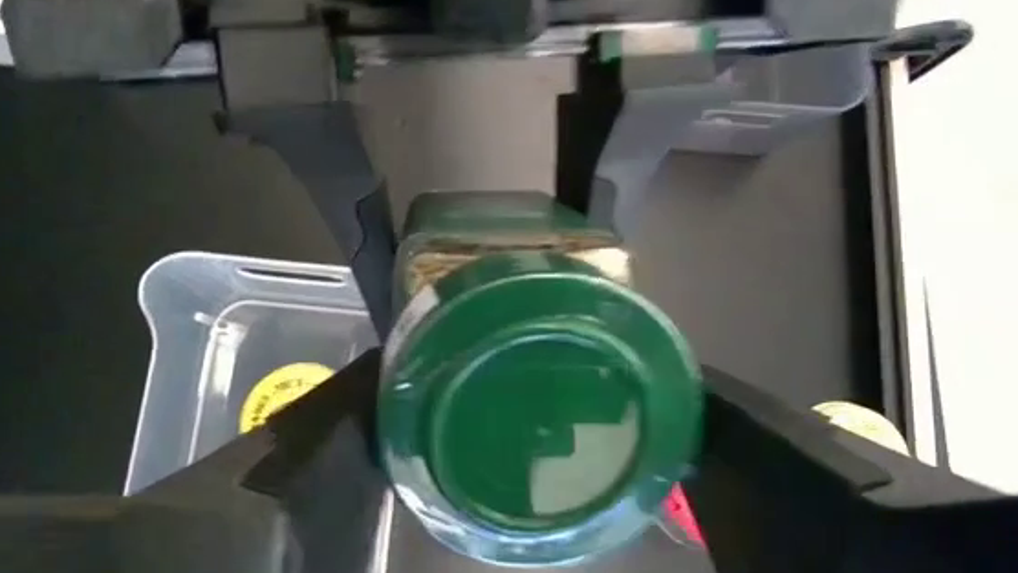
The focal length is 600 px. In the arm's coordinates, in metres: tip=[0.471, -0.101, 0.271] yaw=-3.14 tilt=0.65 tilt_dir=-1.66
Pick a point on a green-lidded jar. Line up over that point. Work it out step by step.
Green-lidded jar: at (542, 405)
Spot straight below the gripper: (531, 373)
Gap right in the picture: about -0.003 m
Gap up in the picture: about -0.008 m
Picture right, in the arm's axes = (cos(yaw), sin(yaw)) = (cos(-3.14), sin(-3.14)) = (-1.000, -0.002)
Picture up, in the arm's axes = (-sin(yaw), cos(yaw)) = (0.002, -1.000)
Move = gap right * picture right + gap up * picture up = -0.003 * (-1.000, -0.002) + (-0.008) * (0.002, -1.000) = (0.003, 0.008) m
Goal = tip + move = (0.471, -0.101) + (0.003, 0.008) = (0.474, -0.093) m
Length of the move = sqrt(0.003^2 + 0.008^2) = 0.009 m
Lined up before the move (within 0.02 m)? 0.009 < 0.02, so yes
